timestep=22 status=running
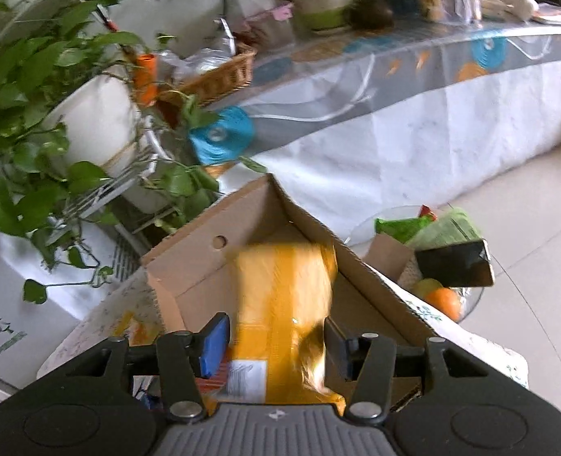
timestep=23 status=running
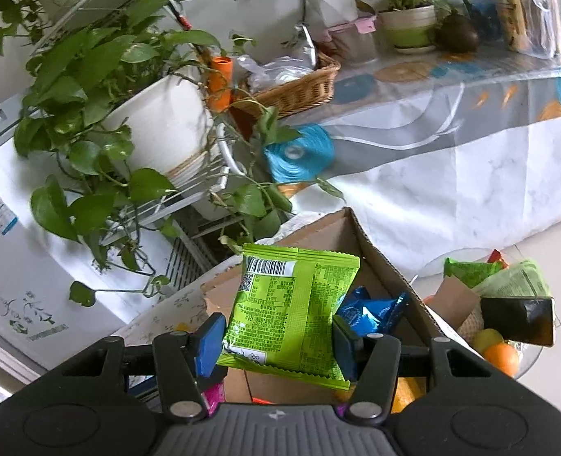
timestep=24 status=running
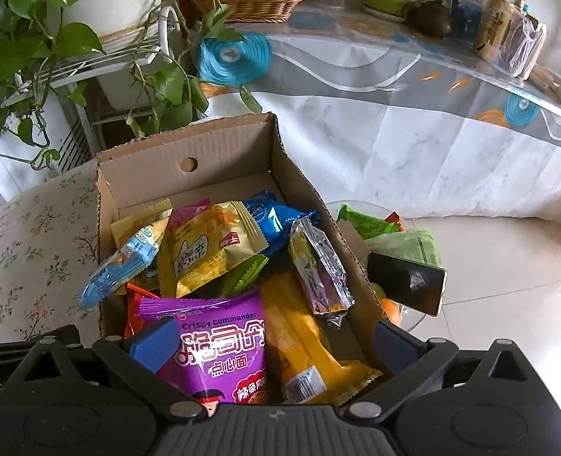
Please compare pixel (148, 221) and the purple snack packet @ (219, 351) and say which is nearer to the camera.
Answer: The purple snack packet @ (219, 351).
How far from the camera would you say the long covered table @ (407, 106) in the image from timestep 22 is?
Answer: 499 millimeters.
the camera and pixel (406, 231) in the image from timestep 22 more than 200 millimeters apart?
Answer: Yes.
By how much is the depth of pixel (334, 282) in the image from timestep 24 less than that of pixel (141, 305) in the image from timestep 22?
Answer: 237 millimeters.
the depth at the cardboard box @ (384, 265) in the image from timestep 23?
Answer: 299 millimeters.
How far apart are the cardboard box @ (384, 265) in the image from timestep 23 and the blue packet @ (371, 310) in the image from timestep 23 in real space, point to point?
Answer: 65 millimeters.
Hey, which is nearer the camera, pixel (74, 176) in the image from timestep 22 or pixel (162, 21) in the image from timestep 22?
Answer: Pixel (74, 176) in the image from timestep 22.
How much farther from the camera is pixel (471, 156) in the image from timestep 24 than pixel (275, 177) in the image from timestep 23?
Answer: 103 millimeters.
